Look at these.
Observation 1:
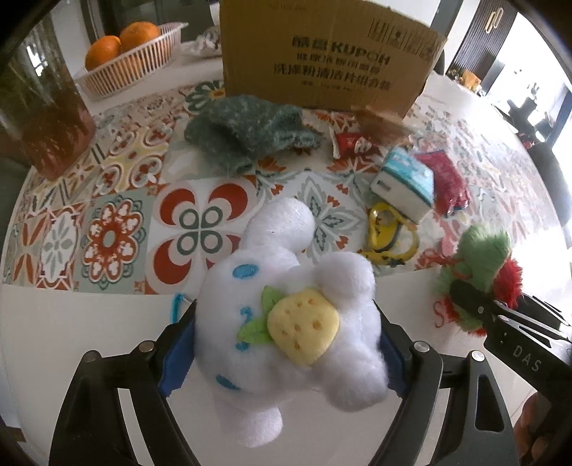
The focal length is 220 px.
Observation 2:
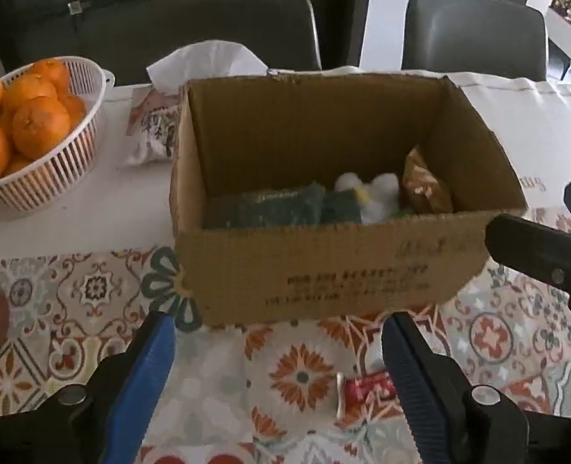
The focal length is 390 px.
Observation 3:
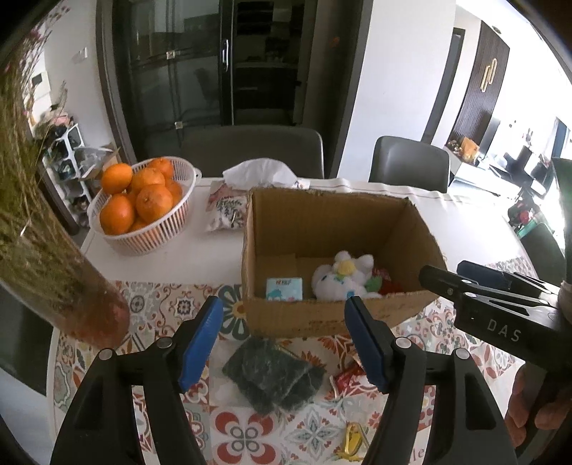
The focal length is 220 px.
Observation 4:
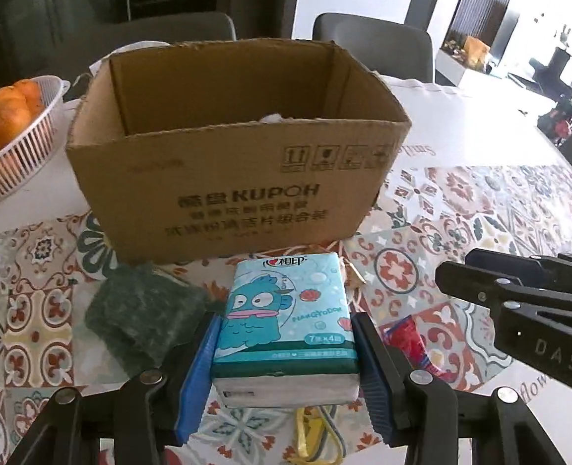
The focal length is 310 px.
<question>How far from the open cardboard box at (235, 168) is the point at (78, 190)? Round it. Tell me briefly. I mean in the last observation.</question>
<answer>Around 26 centimetres.</answer>
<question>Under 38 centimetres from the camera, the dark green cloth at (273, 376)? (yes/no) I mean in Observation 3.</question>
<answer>Yes</answer>
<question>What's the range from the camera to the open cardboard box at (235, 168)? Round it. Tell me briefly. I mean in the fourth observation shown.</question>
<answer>Approximately 19 centimetres.</answer>
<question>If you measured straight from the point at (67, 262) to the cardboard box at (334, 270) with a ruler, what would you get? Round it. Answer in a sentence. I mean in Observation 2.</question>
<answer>The distance is about 28 centimetres.</answer>
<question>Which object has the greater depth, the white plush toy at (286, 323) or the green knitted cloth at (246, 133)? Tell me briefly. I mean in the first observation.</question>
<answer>The green knitted cloth.</answer>
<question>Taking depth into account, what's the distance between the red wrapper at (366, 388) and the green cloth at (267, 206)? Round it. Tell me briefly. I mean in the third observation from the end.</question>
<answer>Straight line: 17 centimetres.</answer>
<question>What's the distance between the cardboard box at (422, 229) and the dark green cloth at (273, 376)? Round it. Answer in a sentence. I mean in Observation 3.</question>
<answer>That's roughly 28 centimetres.</answer>
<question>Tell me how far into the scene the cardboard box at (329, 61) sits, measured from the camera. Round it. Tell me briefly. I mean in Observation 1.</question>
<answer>About 16 centimetres from the camera.</answer>
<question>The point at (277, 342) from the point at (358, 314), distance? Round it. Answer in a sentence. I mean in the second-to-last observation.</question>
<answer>I'd say 23 centimetres.</answer>
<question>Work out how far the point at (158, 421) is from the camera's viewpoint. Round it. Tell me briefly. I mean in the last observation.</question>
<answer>6 centimetres, roughly.</answer>
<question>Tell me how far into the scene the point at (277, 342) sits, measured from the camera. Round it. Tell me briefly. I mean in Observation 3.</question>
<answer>Depth: 30 centimetres.</answer>
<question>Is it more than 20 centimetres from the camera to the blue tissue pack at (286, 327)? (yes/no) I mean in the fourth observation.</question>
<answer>No</answer>
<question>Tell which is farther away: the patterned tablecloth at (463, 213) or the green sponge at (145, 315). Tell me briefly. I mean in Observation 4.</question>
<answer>The patterned tablecloth.</answer>
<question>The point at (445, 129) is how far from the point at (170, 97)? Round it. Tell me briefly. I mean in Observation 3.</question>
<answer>Close to 297 centimetres.</answer>
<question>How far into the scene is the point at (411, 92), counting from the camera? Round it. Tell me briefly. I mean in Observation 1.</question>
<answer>About 19 centimetres.</answer>
